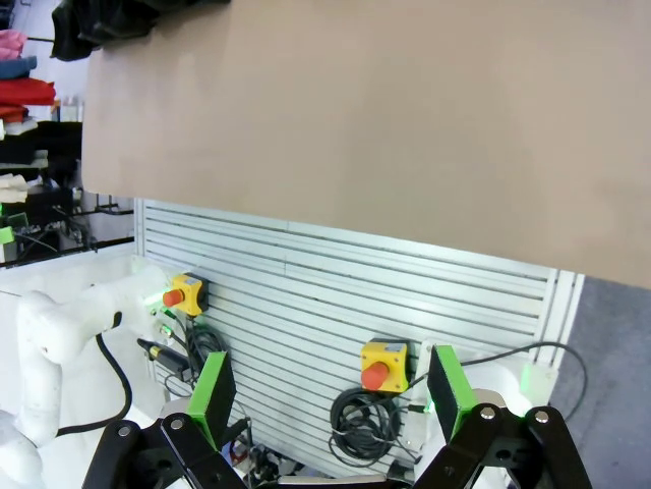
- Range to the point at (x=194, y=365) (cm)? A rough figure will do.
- 88 cm.
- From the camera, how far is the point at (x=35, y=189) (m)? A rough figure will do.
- 2.25 m.
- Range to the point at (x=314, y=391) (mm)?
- 754 mm.
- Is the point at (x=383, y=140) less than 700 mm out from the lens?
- Yes.
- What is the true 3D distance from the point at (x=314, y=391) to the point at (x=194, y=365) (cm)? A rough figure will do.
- 33 cm.
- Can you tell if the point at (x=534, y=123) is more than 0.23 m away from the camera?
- Yes.
